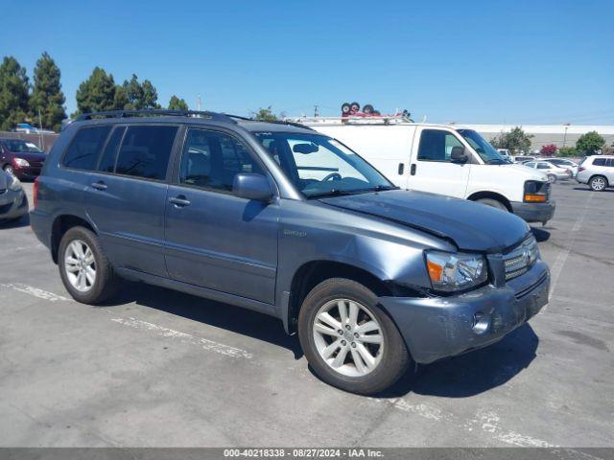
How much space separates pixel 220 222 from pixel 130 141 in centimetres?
152

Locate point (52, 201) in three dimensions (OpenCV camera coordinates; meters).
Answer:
(-2.61, -0.29, 5.43)

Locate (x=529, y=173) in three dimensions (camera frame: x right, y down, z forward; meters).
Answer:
(3.74, -0.94, 8.91)

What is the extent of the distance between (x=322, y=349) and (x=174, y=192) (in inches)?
72.9

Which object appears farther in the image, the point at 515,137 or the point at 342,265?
the point at 515,137

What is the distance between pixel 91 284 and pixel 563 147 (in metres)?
84.2

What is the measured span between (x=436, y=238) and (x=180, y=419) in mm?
1962

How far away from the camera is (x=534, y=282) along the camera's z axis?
12.5ft

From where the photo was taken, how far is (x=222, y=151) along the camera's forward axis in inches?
173

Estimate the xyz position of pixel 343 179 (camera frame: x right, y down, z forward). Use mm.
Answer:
(322, -440, 4617)

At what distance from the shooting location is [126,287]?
610 cm

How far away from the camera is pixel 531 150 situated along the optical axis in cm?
7581

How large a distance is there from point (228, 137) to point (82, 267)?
2.21 meters

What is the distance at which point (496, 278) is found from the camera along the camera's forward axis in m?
3.50

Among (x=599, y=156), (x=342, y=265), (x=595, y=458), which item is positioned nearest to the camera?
(x=595, y=458)

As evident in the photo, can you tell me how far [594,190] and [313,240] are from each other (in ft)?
86.6

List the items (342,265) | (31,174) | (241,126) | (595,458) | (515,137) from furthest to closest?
1. (515,137)
2. (31,174)
3. (241,126)
4. (342,265)
5. (595,458)

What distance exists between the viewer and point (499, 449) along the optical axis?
300 centimetres

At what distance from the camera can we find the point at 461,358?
4.27 meters

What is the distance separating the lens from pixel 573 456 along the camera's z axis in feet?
9.66

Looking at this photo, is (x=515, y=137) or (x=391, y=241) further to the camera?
(x=515, y=137)

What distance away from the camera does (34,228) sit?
18.7 feet
